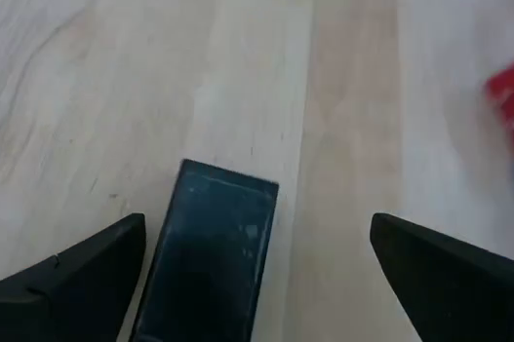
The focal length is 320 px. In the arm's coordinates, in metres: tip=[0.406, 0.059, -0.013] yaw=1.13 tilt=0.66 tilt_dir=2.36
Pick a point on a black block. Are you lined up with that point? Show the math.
Black block: pixel (211, 249)
Going straight down, the gripper lands at: (257, 224)
Gap right in the picture: about -0.021 m
Gap up in the picture: about -0.009 m
Picture right, in the arm's axes = (cos(yaw), sin(yaw)) = (cos(1.13), sin(1.13)) = (0.427, 0.904)
Picture up, in the arm's axes = (-sin(yaw), cos(yaw)) = (-0.904, 0.427)
Move = gap right * picture right + gap up * picture up = -0.021 * (0.427, 0.904) + (-0.009) * (-0.904, 0.427) = (-0.001, -0.023) m
New position = tip + move = (0.406, 0.059) + (-0.001, -0.023) = (0.405, 0.036) m
Distance to move = sqrt((-0.001)^2 + (-0.023)^2) = 0.023 m
Lined up (within 0.02 m)? 0.023 >= 0.02, so no
